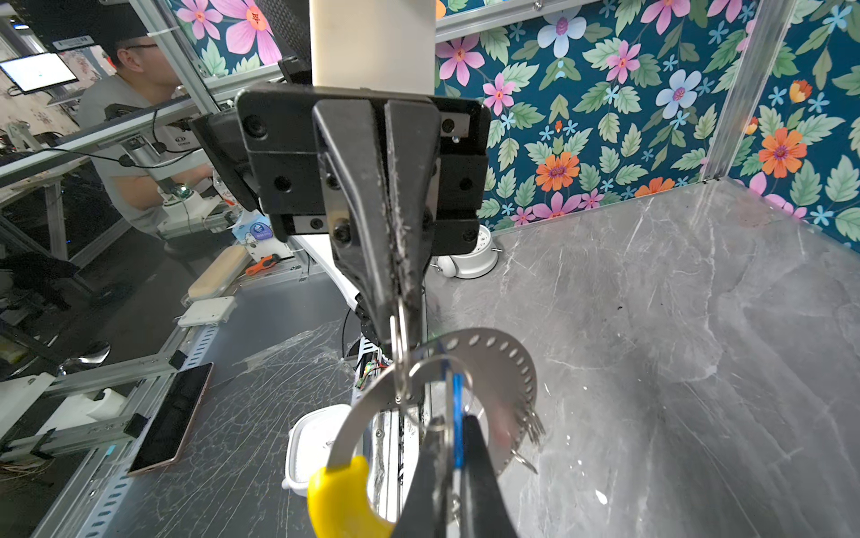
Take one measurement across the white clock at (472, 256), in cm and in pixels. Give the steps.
True span ≈ 11.5 cm
Opposite edges: (446, 276), (492, 242)
Span in the image = √((492 - 446)² + (276 - 242)²) = 57 px
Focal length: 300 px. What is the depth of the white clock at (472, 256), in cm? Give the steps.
Distance from the camera = focal length × true span / span in the image = 300 × 11.5 / 57 = 60.5 cm
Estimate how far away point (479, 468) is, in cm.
6.8
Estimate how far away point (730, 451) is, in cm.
34.3
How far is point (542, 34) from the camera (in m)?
0.55
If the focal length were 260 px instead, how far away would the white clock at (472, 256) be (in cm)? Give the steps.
Distance from the camera = focal length × true span / span in the image = 260 × 11.5 / 57 = 52.5 cm
